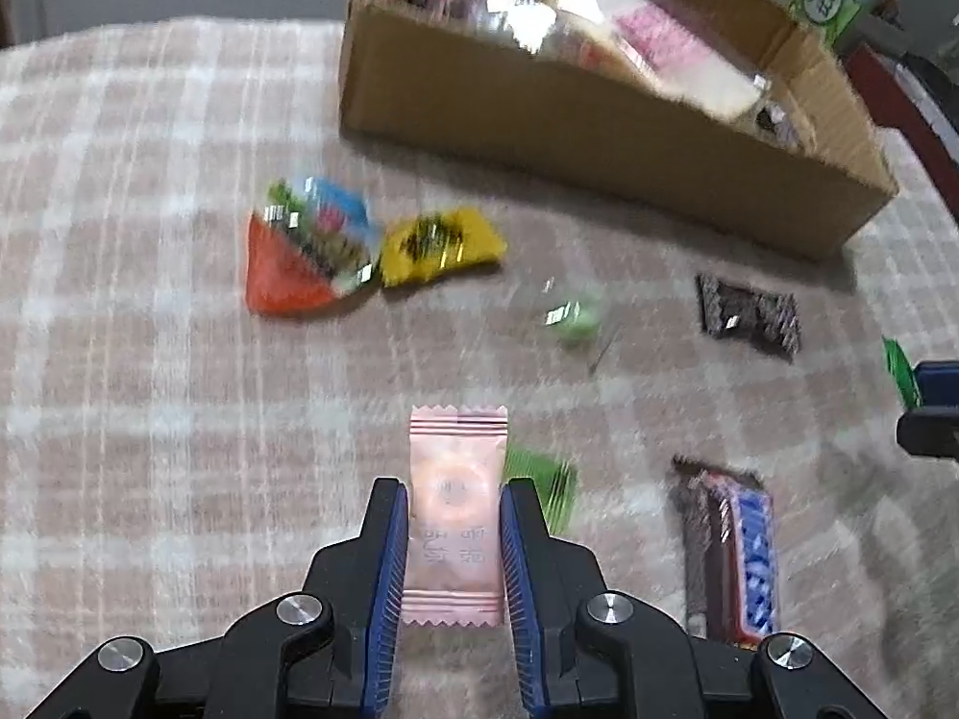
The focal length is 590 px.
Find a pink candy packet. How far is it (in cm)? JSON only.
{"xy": [456, 444], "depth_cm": 12.6}
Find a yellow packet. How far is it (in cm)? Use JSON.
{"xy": [435, 244], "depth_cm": 19.8}
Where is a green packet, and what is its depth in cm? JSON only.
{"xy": [553, 475], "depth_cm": 17.8}
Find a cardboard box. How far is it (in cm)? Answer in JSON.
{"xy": [430, 84], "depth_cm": 19.3}
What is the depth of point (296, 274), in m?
0.18
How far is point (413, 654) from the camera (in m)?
0.14
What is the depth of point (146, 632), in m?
0.13
